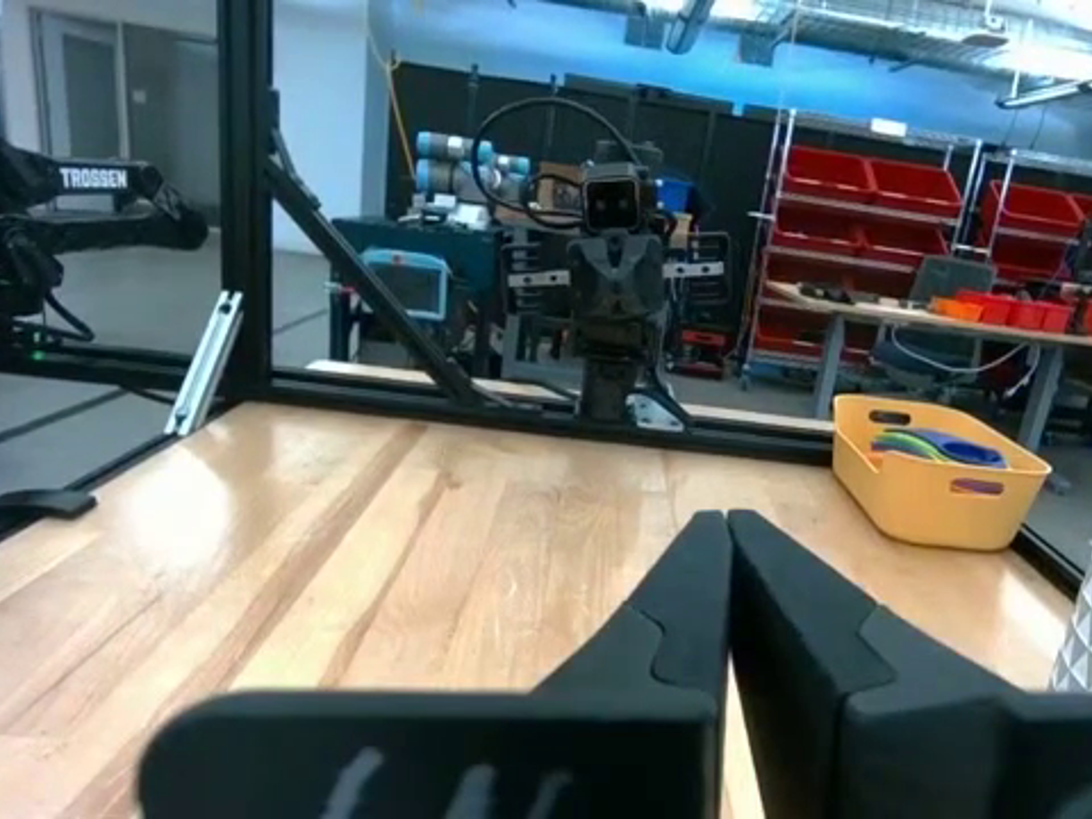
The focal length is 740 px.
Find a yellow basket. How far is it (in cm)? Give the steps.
Position in the image: (936, 503)
Edge pixels: (834, 461), (1039, 490)
Span in pixels = √((1039 - 834)² + (490 - 461)²) = 207 px
Actual span ≈ 18.2 cm
Distance = focal length · actual span / span in pixels = 740 · 18.2 / 207 = 65.1 cm
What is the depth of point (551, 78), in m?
4.483
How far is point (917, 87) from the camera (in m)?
4.756
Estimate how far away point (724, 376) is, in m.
4.463
